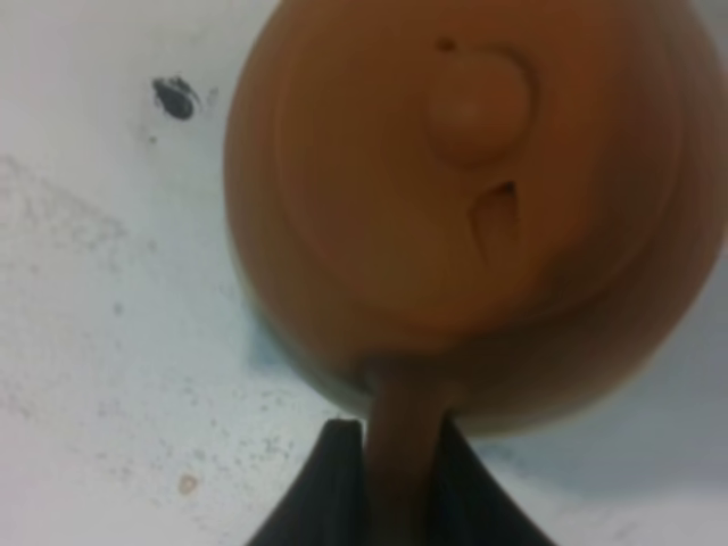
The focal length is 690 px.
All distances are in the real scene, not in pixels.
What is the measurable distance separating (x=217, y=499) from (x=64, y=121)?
10.4 cm

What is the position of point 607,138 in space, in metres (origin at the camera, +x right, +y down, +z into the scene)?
(0.053, -0.030, 0.153)

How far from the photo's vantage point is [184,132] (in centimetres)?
17.5

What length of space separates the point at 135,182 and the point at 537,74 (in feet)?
0.33

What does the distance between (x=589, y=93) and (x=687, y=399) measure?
0.07m

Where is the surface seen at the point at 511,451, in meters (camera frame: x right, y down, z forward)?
(0.035, 0.043, 0.170)

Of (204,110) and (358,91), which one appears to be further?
(204,110)

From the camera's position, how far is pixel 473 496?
0.275ft

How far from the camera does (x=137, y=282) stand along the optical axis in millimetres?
178

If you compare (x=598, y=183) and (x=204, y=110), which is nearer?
(x=598, y=183)

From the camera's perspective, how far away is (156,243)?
0.18 meters

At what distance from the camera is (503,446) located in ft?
0.56

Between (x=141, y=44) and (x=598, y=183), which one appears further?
(x=141, y=44)

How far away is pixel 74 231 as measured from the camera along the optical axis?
0.18m

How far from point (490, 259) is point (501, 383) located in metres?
0.03

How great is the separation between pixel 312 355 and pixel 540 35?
0.09m

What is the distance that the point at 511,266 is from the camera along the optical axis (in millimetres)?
154

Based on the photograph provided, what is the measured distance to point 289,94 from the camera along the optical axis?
154 mm

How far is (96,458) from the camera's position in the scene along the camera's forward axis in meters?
0.18

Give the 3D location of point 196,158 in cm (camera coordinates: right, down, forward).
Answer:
(-4.3, -2.9, 17.5)

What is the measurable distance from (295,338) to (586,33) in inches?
3.69
